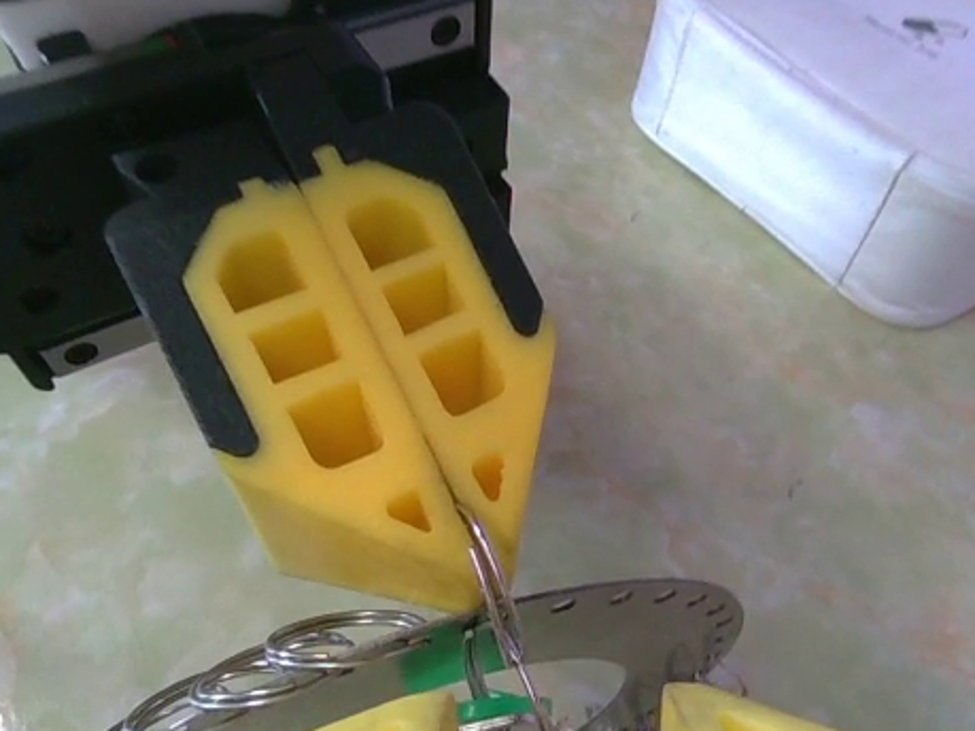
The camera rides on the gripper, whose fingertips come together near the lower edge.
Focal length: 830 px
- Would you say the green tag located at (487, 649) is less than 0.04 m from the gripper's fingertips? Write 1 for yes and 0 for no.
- 1
